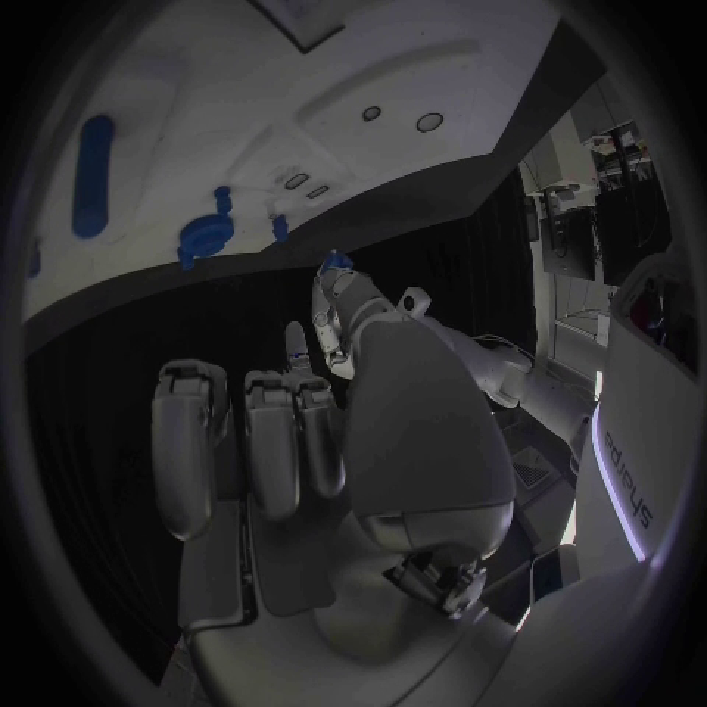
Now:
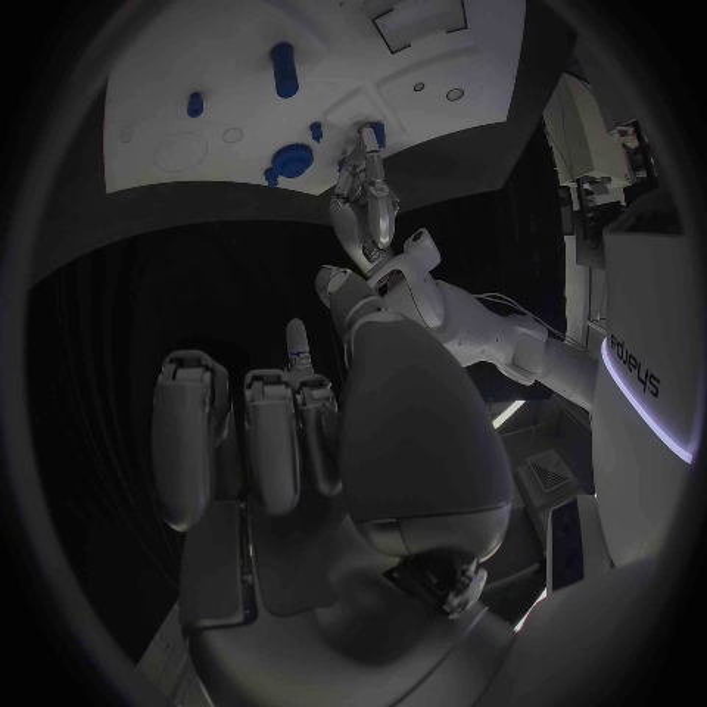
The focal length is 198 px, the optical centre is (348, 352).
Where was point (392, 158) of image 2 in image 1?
[341, 206]
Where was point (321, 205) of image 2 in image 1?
[267, 258]
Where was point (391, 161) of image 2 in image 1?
[340, 209]
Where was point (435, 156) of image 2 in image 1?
[397, 196]
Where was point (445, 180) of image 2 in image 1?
[409, 216]
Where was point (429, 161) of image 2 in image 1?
[390, 201]
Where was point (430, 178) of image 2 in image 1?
[392, 217]
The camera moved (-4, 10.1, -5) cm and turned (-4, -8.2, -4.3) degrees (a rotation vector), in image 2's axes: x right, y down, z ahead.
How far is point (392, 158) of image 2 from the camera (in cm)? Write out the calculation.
Match in image 1: (341, 206)
Lens distortion: too large to triangulate
Depth by eye ≈ 30.1 cm
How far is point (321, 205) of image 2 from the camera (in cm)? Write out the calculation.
Match in image 1: (267, 258)
Lens distortion: too large to triangulate
Depth by eye ≈ 47.0 cm
